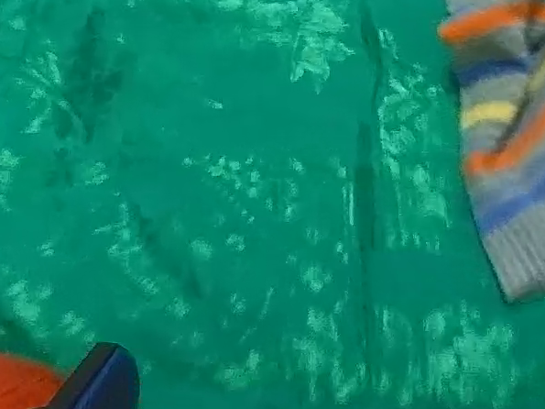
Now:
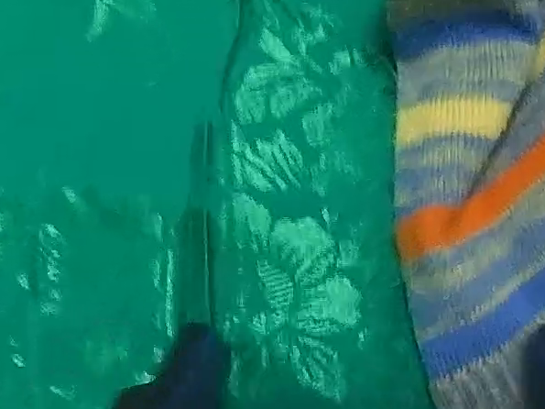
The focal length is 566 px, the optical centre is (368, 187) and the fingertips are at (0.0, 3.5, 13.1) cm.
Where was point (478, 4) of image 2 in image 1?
[497, 56]
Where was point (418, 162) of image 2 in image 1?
[472, 135]
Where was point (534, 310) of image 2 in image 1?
[532, 202]
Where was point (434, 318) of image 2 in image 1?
[482, 206]
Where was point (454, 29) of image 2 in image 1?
[487, 70]
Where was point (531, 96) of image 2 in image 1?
[531, 101]
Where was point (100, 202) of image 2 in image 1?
[309, 163]
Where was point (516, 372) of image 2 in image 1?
[523, 230]
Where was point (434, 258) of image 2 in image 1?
[481, 178]
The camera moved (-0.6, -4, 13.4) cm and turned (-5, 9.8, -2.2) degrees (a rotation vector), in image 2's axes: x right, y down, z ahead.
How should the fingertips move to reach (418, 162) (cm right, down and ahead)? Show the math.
Same point in image 1: (472, 135)
Lens distortion: small
Corrected for the turn = (472, 135) rotated by (5, -9.8, 2.2) degrees = (377, 88)
Parallax in y = 88 - 162 = -74 px
Pixels from centre = 88 - 187 = -99 px
Depth = (focal length · move down - pixels from centre · move ahead) / parallax = (566 · (-4) - (-99) · 13.4) / (-74) = (-2264 - (-1326.6)) / (-74) = -937.4 / (-74) = 12.7 cm
Right of the camera = (x - centre x) · depth / focal length = (418 - 368) · 12.7 / 566 = 1.1 cm
Down from the camera = (y - centre y) · depth / focal length = (162 - 187) · 12.7 / 566 = -0.6 cm
Offset = (right, down, depth) - fingertips = (1.1, -0.6, 12.7) - (0.0, 3.5, 13.1) = (1.1, -4.1, -0.4) cm
Is that point where the fingertips would close? no
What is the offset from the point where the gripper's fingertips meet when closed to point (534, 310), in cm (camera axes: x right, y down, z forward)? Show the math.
Same point in image 1: (532, 202)
Lens distortion: small
Corrected for the turn = (532, 202) rotated by (5, -9.8, 2.2) degrees = (431, 157)
Parallax in y = 157 - 310 = -153 px
Pixels from centre = 157 - 187 = -30 px
Depth = (focal length · move down - pixels from centre · move ahead) / parallax = (566 · (-4) - (-30) · 13.4) / (-153) = (-2264 - (-402)) / (-153) = -1862 / (-153) = 12.2 cm
Right of the camera ≈ 3.7 cm
Down from the camera ≈ 2.8 cm
Offset = (right, down, depth) - fingertips = (3.7, 2.8, 12.2) - (0.0, 3.5, 13.1) = (3.7, -0.7, -0.9) cm
Is that point where the fingertips would close? maybe
